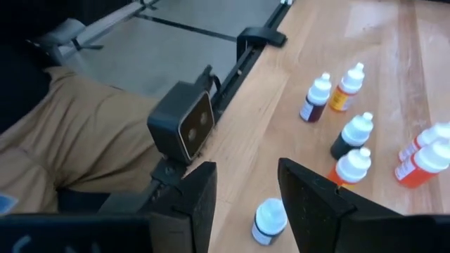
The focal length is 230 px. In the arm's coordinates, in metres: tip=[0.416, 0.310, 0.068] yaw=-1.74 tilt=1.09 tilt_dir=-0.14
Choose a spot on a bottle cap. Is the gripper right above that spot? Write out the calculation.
Bottle cap: at (271, 213)
Where the gripper would land: (245, 217)
Error right in the image ≈ 0.014 m
Error up in the image ≈ -0.009 m
Image right, in the arm's axes = (cos(yaw), sin(yaw)) = (cos(-1.74), sin(-1.74)) = (-0.168, -0.986)
Image up, in the arm's axes = (-sin(yaw), cos(yaw)) = (0.986, -0.168)
Move = error right × image right + error up × image up = 0.014 × (-0.168, -0.986) + (-0.009) × (0.986, -0.168) = (-0.011, -0.012) m
New position = tip + move = (0.416, 0.310) + (-0.011, -0.012) = (0.405, 0.298) m
Length of the move = √((-0.011)² + (-0.012)²) = 0.016 m
Lined up (within 0.02 m)? 0.016 < 0.02, so yes
